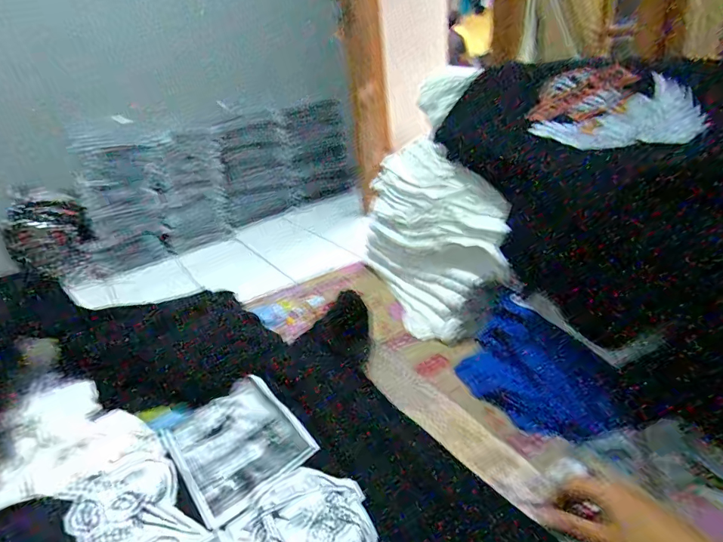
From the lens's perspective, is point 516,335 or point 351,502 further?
point 516,335

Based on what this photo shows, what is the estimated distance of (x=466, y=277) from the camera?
1.121 metres

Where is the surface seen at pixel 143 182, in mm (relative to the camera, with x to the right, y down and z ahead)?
(-1004, -410, 1908)

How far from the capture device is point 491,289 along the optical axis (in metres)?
1.060

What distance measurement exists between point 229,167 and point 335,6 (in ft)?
2.776

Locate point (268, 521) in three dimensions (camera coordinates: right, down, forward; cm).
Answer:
(-9.9, 26.7, 44.5)

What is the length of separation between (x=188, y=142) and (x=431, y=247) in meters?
1.316

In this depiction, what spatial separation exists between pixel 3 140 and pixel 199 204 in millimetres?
779

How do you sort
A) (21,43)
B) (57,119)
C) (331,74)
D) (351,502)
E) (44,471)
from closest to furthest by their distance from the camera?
(351,502) < (44,471) < (21,43) < (57,119) < (331,74)

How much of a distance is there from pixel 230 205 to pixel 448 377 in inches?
57.06

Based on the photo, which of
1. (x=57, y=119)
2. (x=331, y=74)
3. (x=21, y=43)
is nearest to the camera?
(x=21, y=43)

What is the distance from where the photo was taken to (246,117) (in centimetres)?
195.3

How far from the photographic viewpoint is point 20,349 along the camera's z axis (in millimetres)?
1194

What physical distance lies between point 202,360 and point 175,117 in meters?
1.164

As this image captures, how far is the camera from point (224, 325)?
4.455 feet

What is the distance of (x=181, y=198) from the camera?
1993 mm

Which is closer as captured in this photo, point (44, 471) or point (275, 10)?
point (44, 471)

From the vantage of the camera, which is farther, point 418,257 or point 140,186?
point 140,186

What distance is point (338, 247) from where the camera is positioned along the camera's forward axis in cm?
195.0

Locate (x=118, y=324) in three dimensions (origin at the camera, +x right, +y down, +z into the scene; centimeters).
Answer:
(-77.7, 17.2, 132.1)

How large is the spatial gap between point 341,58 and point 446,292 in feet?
4.492

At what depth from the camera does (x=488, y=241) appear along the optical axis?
3.337ft

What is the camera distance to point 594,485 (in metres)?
0.396
